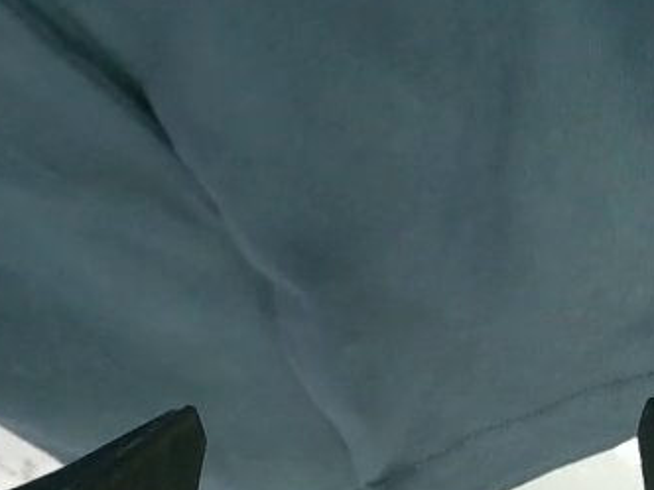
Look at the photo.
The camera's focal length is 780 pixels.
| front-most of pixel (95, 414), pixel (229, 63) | pixel (229, 63) |
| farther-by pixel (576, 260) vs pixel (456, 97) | 2.5 centimetres |
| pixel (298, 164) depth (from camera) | 17.5 centimetres |
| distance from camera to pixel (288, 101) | 16.7 centimetres |
